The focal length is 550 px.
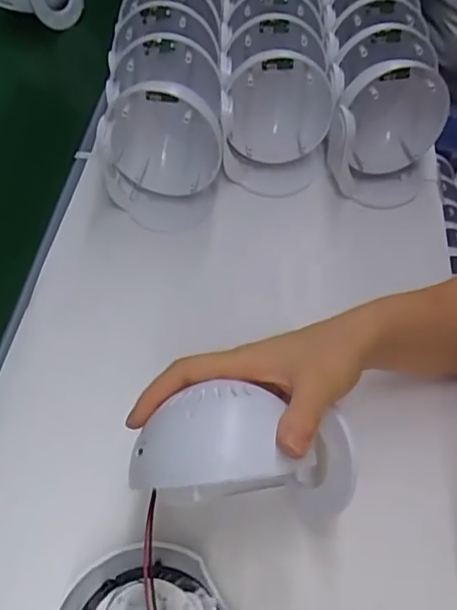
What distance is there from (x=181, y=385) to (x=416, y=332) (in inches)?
6.42

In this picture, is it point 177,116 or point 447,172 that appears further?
point 447,172

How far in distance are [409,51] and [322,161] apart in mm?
127

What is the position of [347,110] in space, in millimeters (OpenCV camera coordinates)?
(110, -178, 509)

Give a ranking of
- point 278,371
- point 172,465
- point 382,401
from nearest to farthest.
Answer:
point 172,465 → point 278,371 → point 382,401

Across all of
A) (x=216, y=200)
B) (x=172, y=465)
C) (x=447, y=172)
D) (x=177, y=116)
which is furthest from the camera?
(x=447, y=172)

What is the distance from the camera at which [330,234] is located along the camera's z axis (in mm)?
566

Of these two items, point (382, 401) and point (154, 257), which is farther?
point (154, 257)

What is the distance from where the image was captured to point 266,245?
57.1cm

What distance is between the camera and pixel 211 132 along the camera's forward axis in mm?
499

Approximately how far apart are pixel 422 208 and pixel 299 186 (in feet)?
0.42

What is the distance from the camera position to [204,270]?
58.3 cm

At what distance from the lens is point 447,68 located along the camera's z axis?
93.5cm

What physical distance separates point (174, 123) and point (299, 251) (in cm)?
17.5

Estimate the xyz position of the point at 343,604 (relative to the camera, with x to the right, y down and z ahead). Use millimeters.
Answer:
(75, 196, 352)

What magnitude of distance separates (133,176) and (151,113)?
2.54 inches

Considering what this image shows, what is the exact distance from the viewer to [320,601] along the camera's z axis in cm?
35.4

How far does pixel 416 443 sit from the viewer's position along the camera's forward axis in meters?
0.41

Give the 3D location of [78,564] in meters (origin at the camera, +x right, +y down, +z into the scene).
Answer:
(-0.153, 0.265, 0.564)

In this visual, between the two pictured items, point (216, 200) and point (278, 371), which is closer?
point (278, 371)

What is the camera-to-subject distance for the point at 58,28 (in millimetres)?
742

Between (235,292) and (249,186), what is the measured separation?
0.11 meters

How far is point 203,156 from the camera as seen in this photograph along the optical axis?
0.52 m
